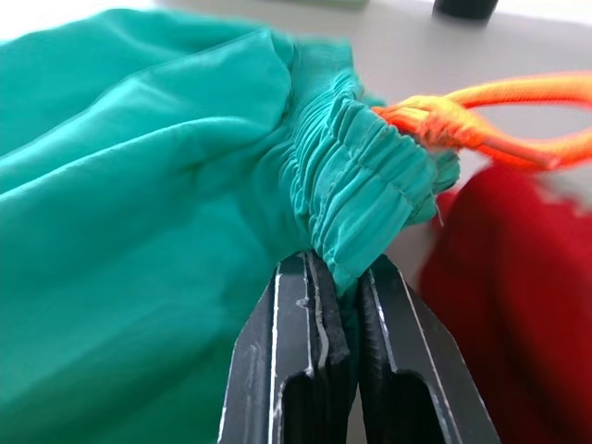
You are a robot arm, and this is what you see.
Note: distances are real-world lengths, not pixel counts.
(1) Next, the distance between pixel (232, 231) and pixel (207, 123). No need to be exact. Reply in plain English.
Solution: Measured in 3D, the distance from pixel (232, 231) to pixel (207, 123) is 4 cm.
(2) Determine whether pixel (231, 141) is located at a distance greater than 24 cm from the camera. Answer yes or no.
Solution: No
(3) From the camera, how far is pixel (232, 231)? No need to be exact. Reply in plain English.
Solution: From the viewpoint of this photo, pixel (232, 231) is 11 cm away.
